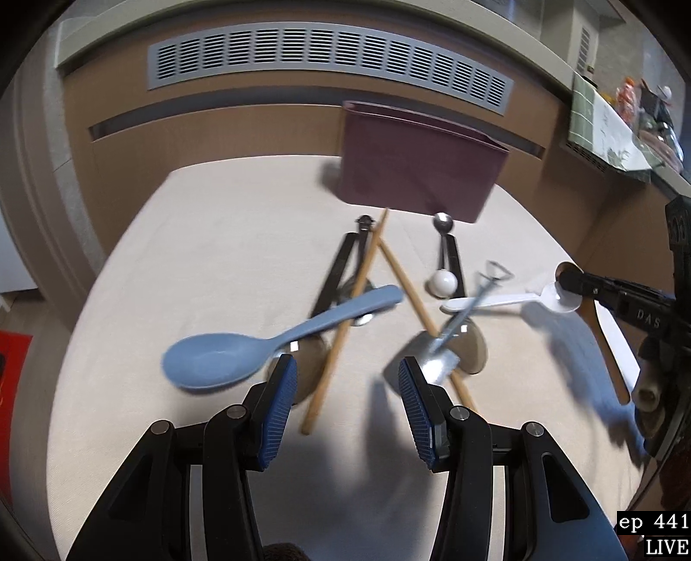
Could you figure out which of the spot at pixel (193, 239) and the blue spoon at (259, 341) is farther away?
spot at pixel (193, 239)

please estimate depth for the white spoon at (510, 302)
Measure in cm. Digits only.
18.1

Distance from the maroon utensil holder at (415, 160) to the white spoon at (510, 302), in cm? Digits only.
16.5

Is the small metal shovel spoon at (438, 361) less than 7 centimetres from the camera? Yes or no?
no

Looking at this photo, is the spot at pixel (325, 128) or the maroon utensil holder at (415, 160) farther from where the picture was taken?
spot at pixel (325, 128)

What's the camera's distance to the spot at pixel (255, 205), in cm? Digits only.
26.0

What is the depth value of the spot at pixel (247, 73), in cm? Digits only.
25.5

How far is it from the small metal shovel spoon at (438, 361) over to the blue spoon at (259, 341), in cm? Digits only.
10.7

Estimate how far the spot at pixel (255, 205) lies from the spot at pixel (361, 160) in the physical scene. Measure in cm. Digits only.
12.0

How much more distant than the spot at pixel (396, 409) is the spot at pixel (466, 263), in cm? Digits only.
10.1

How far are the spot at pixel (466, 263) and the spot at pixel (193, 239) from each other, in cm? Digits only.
25.8

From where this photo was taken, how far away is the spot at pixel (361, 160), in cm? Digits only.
24.3

